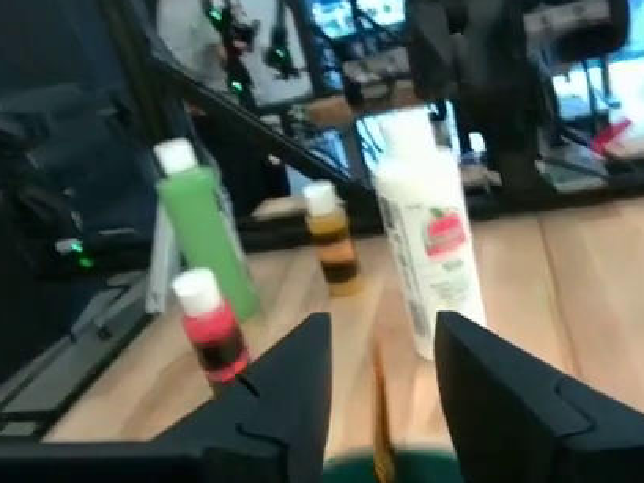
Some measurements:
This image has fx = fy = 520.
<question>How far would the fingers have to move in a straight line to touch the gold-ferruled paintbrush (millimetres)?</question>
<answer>Around 37 mm, I'd say.</answer>
